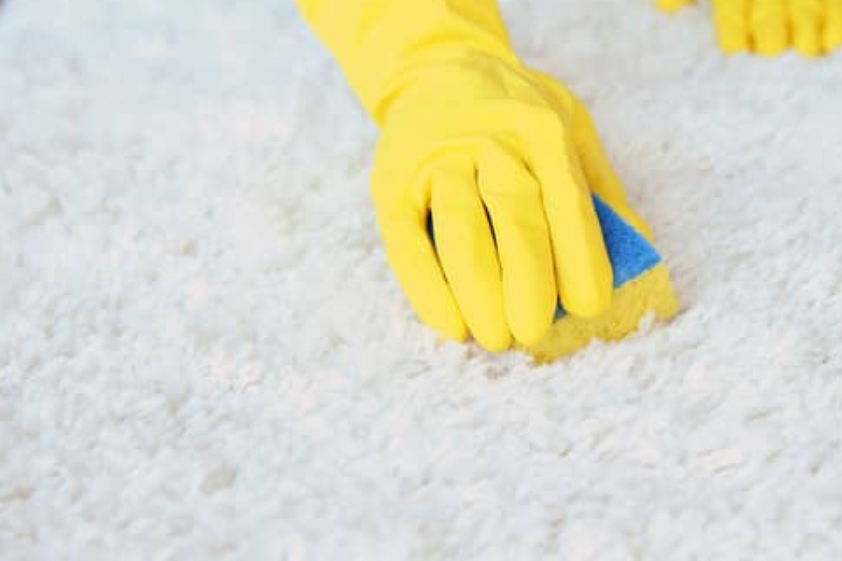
the cleaning sponge located at (628, 292) real width - 7.0cm
the cleaning sponge located at (628, 292) camera range - 84.9cm
